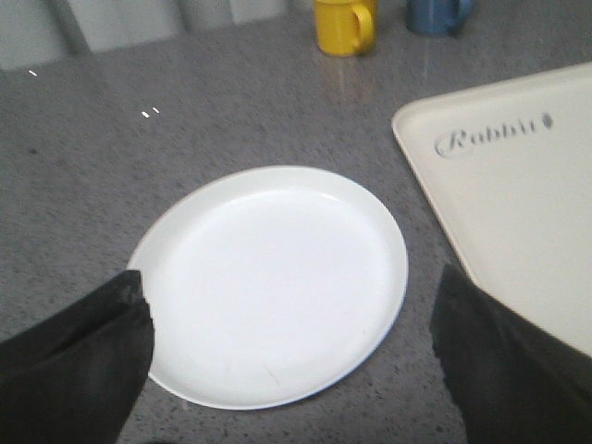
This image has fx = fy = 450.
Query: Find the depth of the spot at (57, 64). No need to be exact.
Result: About 60 centimetres.
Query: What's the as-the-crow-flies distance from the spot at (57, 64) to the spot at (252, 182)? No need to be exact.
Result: About 40 centimetres.
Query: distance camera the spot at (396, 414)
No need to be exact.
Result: About 24 centimetres.
